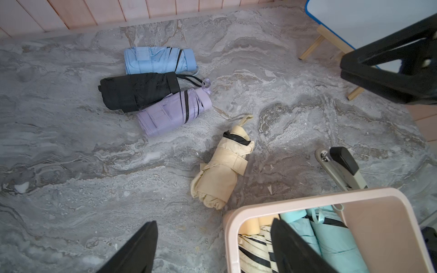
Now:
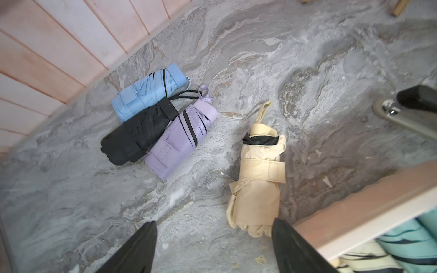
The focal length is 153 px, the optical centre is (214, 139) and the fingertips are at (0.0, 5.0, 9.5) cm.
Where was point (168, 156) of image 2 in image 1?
[161, 119]
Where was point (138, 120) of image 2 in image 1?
[144, 79]
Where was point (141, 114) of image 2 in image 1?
[148, 75]
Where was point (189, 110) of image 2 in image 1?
[191, 92]
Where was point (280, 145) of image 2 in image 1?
[249, 148]
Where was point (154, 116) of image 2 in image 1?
[159, 83]
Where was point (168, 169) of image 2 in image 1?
[157, 130]
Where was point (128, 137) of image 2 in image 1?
[128, 88]
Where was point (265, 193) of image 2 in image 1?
[226, 176]
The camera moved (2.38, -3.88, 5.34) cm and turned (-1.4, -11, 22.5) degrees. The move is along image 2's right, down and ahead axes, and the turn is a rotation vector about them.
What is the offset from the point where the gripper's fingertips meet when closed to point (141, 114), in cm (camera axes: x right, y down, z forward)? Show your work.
Match in image 1: (148, 75)
Lens distortion: small, but non-square pixels can throw off triangulation
Depth: about 29.6 cm
Right of the camera: about -14.1 cm
Down from the camera: about -4.5 cm
From the fingertips = (right, down, depth) - fingertips = (-14.1, -4.5, 29.6) - (0.0, 5.0, 9.5) = (-14.1, -9.5, 20.1) cm
Is that point where the fingertips would close? no
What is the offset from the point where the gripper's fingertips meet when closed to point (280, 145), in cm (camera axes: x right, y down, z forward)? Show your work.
Match in image 1: (249, 148)
Lens distortion: small
Without the rotation = (249, 148) rotated by (1.4, 11, -22.5) degrees = (281, 124)
Disparity in y = 124 - 145 = -21 px
Pixels from centre = 124 - 139 = -15 px
Depth = (focal length * move down - pixels from centre * move ahead) / disparity = (153 * (-3.88) - (-15) * 5.34) / (-21) = (-593.64 - (-80.1)) / (-21) = -513.54 / (-21) = 24.5 cm
Right of the camera = (x - centre x) * depth / focal length = (280 - 214) * 24.5 / 153 = 10.6 cm
Down from the camera = (y - centre y) * depth / focal length = (145 - 139) * 24.5 / 153 = 1.0 cm
From the fingertips = (right, down, depth) - fingertips = (10.6, 1.0, 24.5) - (0.0, 5.0, 9.5) = (10.6, -4.0, 15.0) cm
Is that point where the fingertips would close? no
